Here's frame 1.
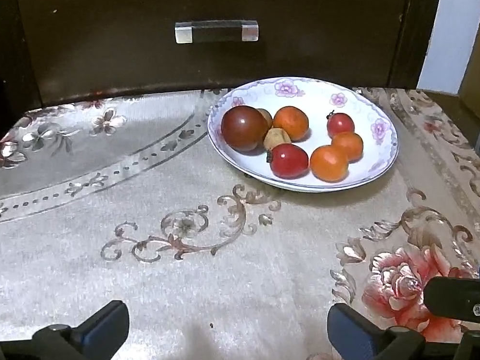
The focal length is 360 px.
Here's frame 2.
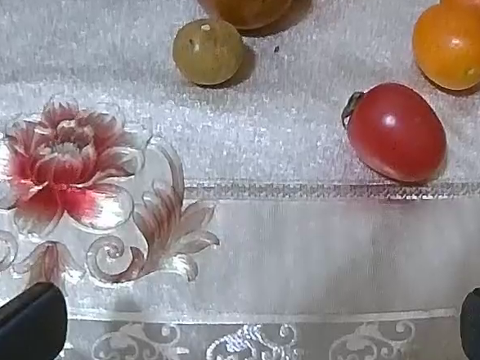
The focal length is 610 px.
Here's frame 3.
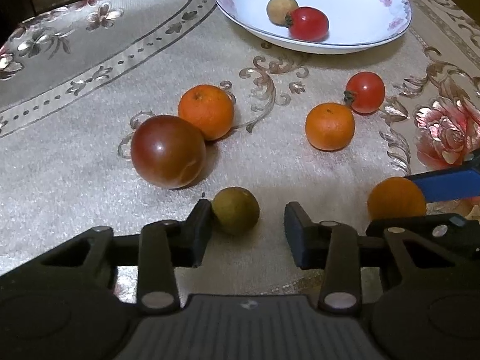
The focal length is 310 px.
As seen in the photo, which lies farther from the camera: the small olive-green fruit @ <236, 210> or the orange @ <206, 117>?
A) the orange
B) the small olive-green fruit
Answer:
A) the orange
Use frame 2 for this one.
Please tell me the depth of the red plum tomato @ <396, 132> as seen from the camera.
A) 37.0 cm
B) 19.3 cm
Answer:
B) 19.3 cm
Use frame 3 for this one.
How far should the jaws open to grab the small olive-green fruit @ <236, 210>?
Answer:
2.2 cm
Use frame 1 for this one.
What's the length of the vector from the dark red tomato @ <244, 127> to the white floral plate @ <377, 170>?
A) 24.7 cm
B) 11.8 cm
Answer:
B) 11.8 cm
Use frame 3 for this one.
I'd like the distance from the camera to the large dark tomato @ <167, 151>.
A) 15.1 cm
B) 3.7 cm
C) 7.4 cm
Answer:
A) 15.1 cm
